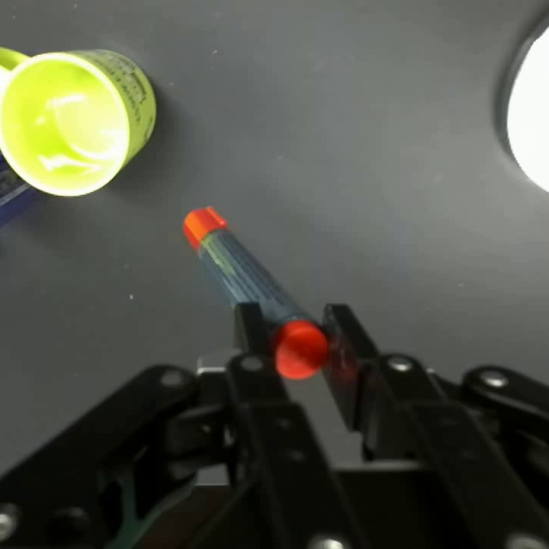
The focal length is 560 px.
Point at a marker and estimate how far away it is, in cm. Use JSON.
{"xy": [296, 344], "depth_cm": 16.0}
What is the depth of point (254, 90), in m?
0.412
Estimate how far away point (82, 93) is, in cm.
37.8
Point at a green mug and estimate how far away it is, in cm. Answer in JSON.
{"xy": [75, 100], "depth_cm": 38.0}
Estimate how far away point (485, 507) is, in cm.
7.7
